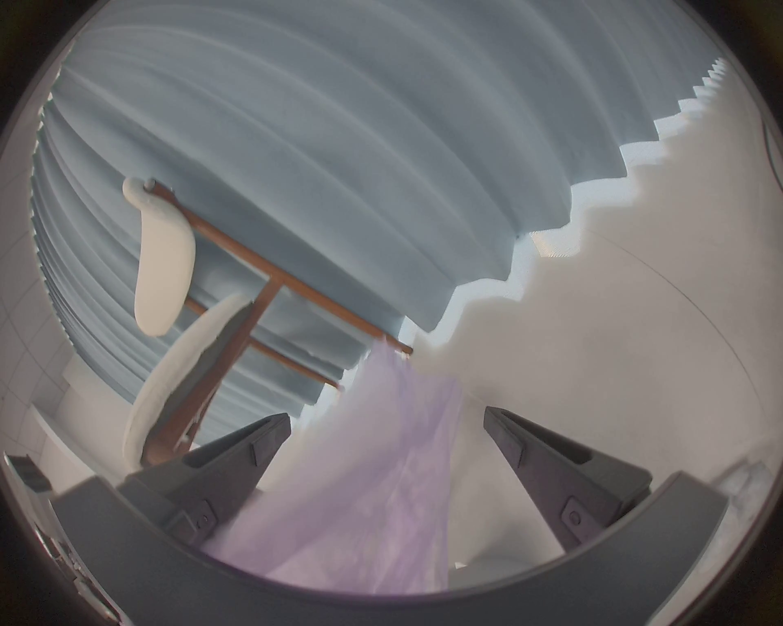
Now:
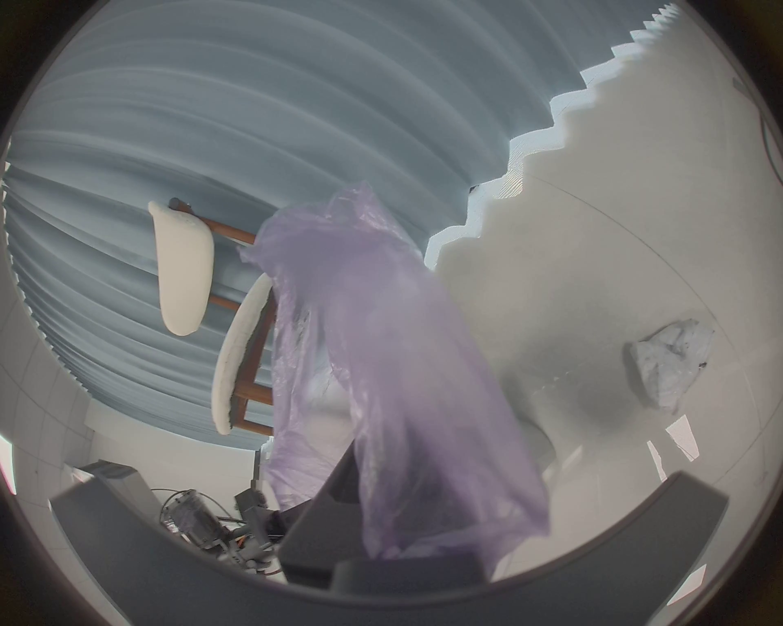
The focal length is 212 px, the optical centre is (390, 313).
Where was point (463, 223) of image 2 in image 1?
[503, 278]
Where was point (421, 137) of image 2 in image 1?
[469, 159]
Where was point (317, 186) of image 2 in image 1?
[326, 197]
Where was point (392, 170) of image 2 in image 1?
[425, 192]
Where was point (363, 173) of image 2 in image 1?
[387, 191]
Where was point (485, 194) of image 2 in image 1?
[536, 247]
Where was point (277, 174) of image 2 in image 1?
[279, 172]
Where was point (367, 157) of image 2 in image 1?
[395, 169]
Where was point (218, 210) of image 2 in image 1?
[208, 204]
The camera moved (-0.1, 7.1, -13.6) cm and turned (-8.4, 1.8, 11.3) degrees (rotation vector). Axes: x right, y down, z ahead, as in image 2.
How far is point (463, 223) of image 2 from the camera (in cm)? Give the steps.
In image 1: (503, 278)
Lens distortion: too large to triangulate
Estimated depth: about 54.2 cm
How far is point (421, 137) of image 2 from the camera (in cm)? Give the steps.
In image 1: (469, 159)
Lens distortion: too large to triangulate
Estimated depth: about 43.1 cm
